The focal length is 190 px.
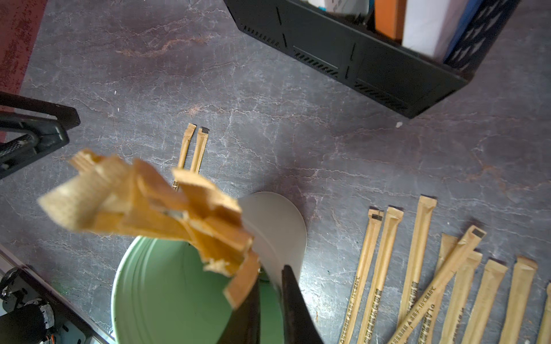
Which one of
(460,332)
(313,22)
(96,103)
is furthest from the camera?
(96,103)

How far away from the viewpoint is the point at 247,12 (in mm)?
222

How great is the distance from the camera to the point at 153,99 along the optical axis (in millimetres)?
305

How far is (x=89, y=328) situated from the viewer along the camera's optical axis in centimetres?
31.4

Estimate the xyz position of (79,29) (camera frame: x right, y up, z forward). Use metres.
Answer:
(-0.350, 0.235, 0.351)

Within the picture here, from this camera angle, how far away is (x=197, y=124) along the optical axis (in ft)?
0.935

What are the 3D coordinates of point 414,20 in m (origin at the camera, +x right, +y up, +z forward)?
(0.093, 0.090, 0.126)

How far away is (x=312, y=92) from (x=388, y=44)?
4.22 inches

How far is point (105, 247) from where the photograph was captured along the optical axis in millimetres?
315

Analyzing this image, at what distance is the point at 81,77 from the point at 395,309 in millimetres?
580

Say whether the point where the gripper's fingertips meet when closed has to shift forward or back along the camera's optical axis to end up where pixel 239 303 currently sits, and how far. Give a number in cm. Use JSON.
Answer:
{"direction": "back", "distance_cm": 2.4}

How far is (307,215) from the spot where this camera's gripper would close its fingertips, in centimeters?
15.4

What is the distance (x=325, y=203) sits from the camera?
23.9cm

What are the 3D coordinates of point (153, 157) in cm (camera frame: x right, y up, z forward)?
(-18.3, 1.6, 30.0)

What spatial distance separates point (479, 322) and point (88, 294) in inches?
20.81

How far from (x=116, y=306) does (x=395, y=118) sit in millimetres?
290

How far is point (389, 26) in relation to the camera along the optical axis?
5.87 inches

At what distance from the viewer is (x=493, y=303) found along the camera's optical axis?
193mm

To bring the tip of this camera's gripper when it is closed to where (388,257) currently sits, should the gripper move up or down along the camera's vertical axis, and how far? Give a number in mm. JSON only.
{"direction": "down", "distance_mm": 42}

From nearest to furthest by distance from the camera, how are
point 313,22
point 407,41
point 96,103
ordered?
1. point 407,41
2. point 313,22
3. point 96,103

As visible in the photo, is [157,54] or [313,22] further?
[157,54]

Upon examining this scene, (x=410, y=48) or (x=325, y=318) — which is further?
(x=325, y=318)

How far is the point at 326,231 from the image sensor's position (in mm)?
237

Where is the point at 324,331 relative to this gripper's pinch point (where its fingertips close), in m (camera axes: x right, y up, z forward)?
(0.062, -0.133, 0.137)

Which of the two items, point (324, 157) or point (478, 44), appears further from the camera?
point (324, 157)

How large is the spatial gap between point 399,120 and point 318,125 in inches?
3.55

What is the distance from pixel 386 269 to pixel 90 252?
445mm
